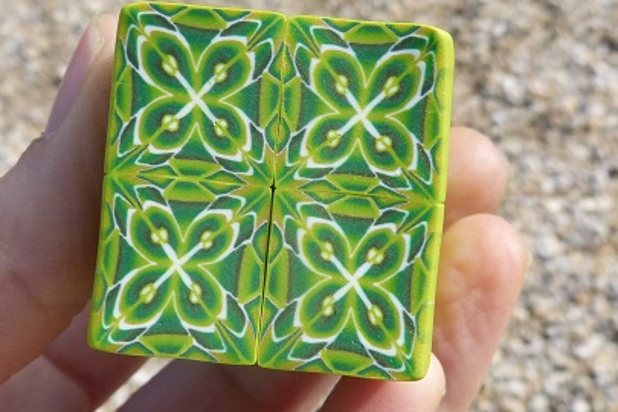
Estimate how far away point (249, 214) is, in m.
0.083
